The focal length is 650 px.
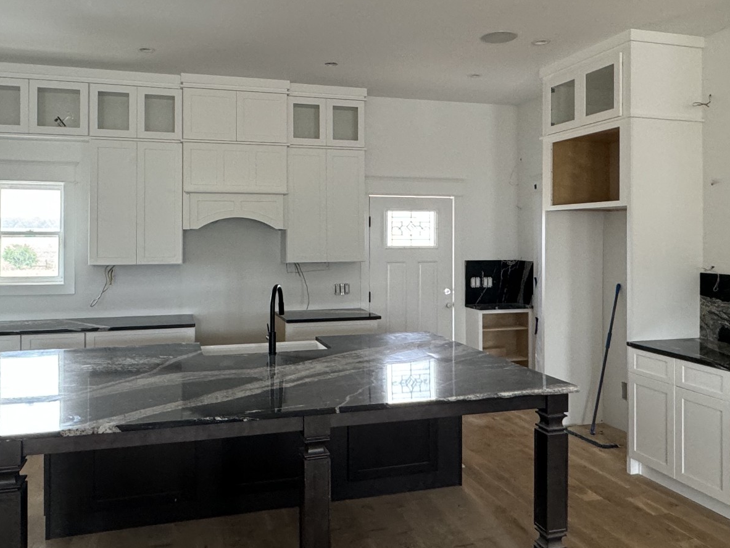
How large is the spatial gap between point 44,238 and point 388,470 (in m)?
3.34

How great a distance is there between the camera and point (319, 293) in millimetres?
5801

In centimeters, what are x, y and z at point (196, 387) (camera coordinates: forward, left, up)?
(277, 71, -47)

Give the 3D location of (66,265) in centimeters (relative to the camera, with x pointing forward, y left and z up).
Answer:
(518, 239, 7)

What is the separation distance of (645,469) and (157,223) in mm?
3808

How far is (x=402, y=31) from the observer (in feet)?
12.9

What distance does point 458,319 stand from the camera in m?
6.20

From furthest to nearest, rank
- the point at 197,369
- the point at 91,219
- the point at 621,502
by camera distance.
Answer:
the point at 91,219 > the point at 621,502 > the point at 197,369

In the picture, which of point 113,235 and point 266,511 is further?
point 113,235

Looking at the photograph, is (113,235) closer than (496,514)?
No

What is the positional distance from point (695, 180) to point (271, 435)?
3069mm

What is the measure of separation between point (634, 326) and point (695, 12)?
1874 mm

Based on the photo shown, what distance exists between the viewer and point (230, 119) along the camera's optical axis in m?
5.02

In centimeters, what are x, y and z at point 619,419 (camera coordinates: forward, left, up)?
(513, -198, -112)

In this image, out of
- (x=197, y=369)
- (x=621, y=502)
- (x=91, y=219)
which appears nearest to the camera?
(x=197, y=369)

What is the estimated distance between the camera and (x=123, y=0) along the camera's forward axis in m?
3.40

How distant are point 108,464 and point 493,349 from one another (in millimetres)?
3623

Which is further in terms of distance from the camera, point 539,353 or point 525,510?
point 539,353

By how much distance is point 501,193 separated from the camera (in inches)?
246

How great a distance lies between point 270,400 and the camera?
102 inches

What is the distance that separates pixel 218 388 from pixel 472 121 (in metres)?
4.22

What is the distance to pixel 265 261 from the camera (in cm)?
563

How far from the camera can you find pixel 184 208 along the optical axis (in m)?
5.01
